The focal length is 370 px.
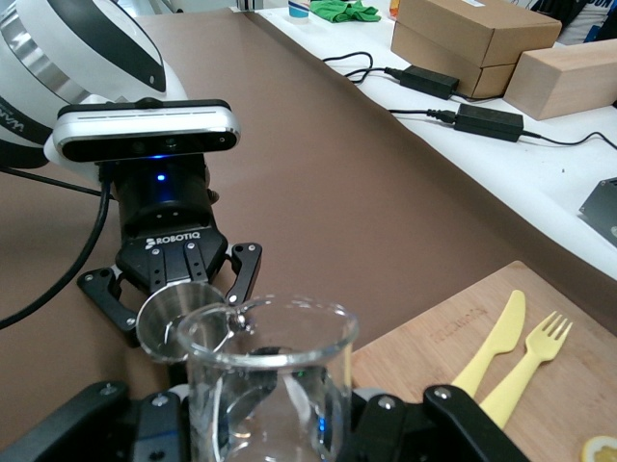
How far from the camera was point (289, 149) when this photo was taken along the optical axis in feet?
1.881

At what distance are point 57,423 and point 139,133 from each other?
15.6 cm

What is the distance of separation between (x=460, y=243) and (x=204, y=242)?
1.049 ft

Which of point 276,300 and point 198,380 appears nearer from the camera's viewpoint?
point 198,380

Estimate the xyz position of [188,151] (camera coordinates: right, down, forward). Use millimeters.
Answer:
(-74, -49, 224)

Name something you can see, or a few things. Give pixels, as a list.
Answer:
- beaker (269, 384)

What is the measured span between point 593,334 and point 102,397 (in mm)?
408

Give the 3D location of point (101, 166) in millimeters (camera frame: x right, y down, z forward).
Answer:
(-133, -42, 236)

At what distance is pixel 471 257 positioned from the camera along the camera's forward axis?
430 mm

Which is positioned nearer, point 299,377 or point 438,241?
point 299,377

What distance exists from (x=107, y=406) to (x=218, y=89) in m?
0.697

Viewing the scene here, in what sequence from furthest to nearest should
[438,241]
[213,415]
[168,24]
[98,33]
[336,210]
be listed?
[168,24] → [336,210] → [438,241] → [98,33] → [213,415]

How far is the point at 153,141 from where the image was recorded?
0.210m

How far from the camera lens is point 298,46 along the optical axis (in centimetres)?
88.5

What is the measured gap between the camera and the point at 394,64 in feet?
2.766

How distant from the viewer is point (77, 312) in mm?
359

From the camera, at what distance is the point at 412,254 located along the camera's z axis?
431 millimetres

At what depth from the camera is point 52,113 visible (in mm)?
250
